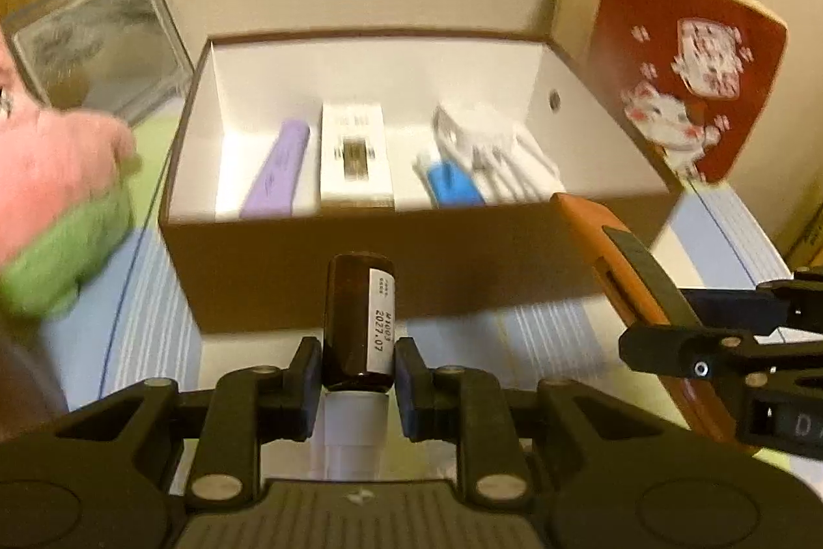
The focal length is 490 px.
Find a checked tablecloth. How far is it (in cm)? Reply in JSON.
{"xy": [719, 234], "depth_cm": 41.7}
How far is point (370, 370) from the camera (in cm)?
13.7
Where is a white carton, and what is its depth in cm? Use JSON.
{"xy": [355, 155], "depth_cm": 41.4}
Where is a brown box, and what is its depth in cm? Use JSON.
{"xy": [308, 266], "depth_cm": 27.7}
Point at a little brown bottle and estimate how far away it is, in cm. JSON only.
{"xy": [359, 322], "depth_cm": 14.6}
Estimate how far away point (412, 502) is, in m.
0.06
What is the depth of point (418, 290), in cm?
31.1
